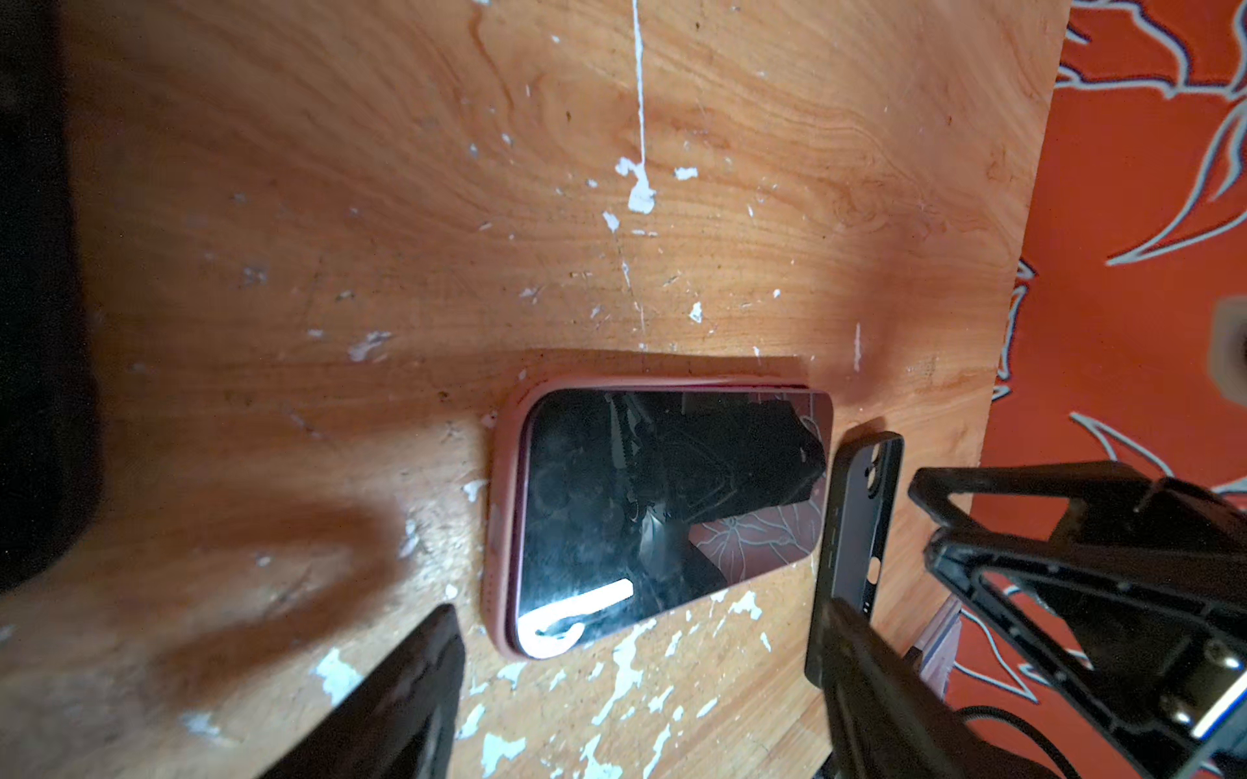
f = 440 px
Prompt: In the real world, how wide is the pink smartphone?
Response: About 74mm

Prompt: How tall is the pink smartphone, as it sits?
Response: About 17mm

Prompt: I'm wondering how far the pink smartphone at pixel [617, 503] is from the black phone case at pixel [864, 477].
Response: About 212mm

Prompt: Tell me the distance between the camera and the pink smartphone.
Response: About 129mm

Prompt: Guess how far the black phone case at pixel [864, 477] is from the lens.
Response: About 276mm

